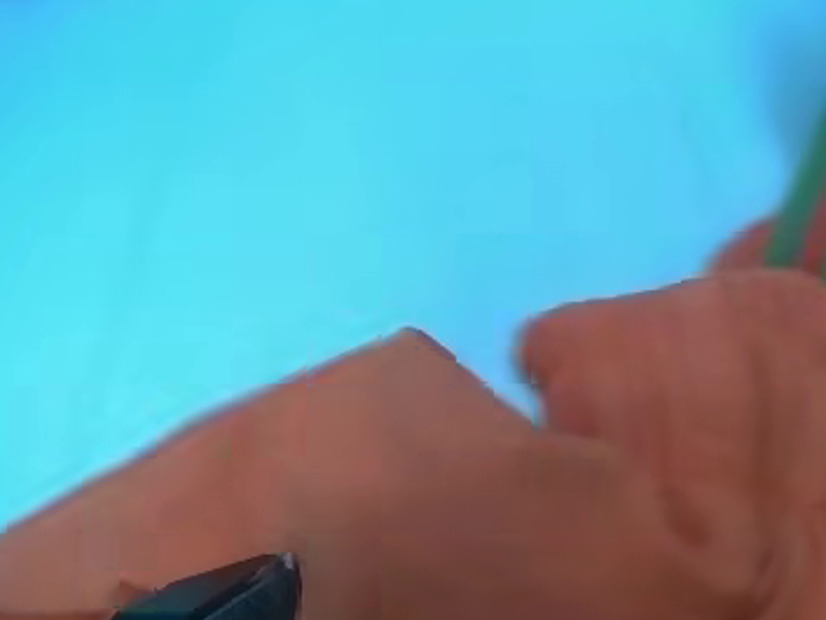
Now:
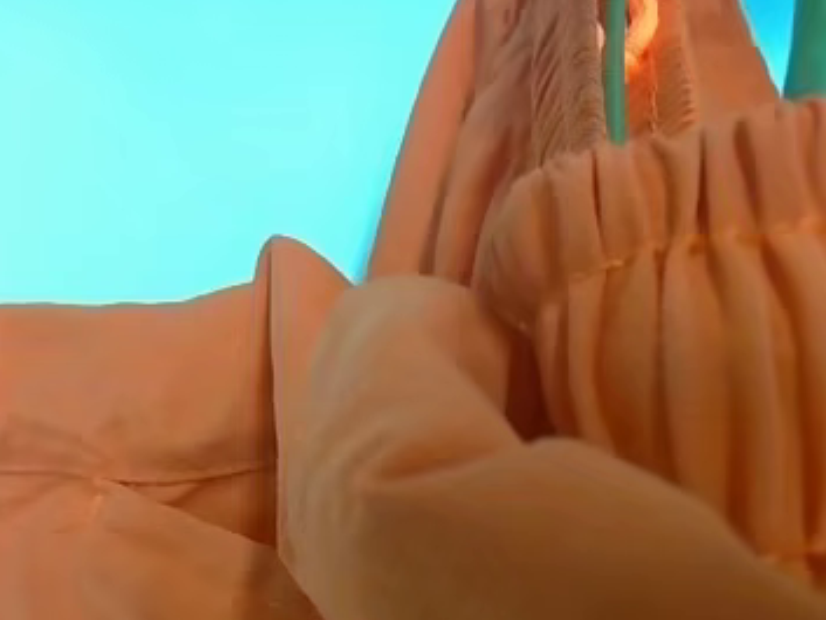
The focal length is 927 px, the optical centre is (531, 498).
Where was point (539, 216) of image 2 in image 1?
moved
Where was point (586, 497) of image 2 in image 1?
moved
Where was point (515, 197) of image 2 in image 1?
moved
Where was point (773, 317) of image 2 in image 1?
moved
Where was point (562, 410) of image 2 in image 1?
moved
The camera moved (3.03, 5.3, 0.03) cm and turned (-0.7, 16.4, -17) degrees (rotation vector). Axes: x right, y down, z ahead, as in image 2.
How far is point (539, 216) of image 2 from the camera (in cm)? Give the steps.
Match in image 1: it moved, so can't triangulate
Depth ≈ 6.9 cm
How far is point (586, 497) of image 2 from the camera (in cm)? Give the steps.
Match in image 1: it moved, so can't triangulate
Depth ≈ 7.0 cm
